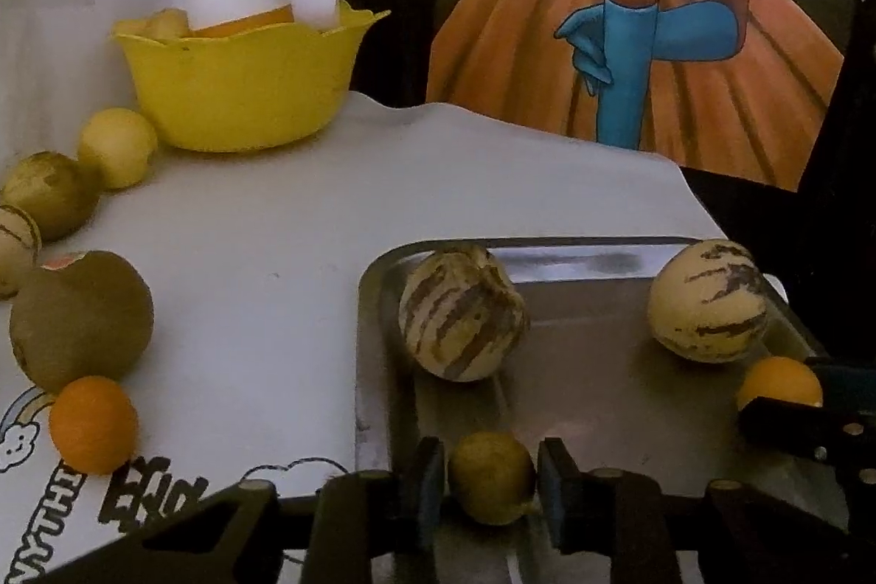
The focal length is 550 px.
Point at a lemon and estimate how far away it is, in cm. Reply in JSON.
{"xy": [116, 147], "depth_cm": 27.9}
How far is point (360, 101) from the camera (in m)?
0.48
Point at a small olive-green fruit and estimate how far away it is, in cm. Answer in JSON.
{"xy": [490, 476], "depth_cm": 14.9}
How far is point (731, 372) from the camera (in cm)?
22.9
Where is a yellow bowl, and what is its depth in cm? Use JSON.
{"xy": [243, 88], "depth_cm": 30.7}
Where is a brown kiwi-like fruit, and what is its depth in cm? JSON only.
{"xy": [81, 320], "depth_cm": 15.1}
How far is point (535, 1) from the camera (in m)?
0.62
